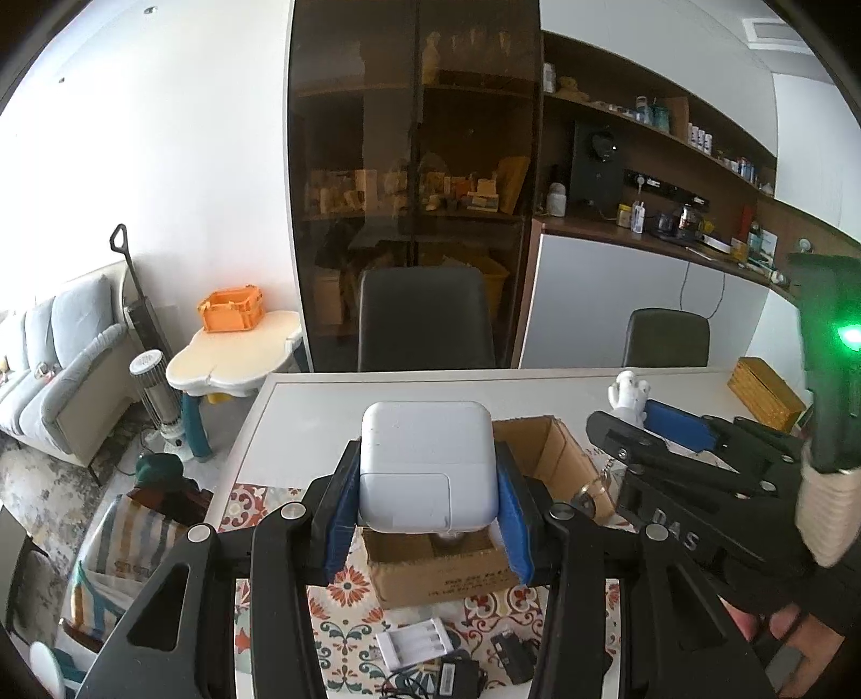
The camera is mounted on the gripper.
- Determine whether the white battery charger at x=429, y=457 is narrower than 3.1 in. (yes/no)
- yes
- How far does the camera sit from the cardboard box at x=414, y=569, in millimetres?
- 228 mm
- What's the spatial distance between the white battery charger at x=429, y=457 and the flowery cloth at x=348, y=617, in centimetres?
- 33.7 cm
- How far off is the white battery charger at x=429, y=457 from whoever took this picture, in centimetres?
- 10.1 cm
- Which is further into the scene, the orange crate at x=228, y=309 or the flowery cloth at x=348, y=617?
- the orange crate
